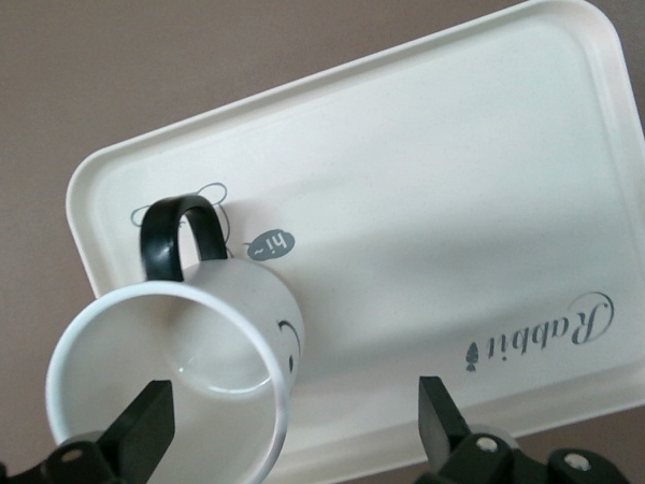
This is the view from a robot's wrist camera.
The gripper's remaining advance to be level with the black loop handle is 0.9 centimetres.
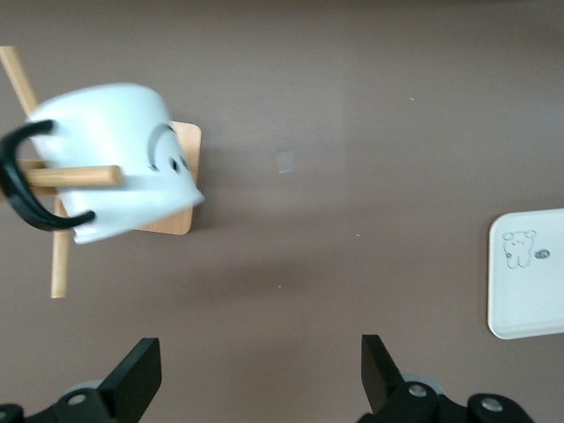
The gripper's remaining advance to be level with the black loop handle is 1.8 centimetres.
